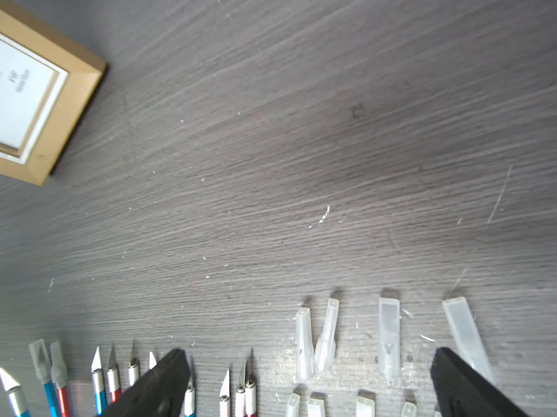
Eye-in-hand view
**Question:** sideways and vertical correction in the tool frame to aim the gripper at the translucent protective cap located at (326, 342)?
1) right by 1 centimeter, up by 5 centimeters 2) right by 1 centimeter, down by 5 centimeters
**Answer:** 2

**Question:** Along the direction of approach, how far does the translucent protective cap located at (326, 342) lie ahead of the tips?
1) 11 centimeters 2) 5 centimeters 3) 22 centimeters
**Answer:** 2

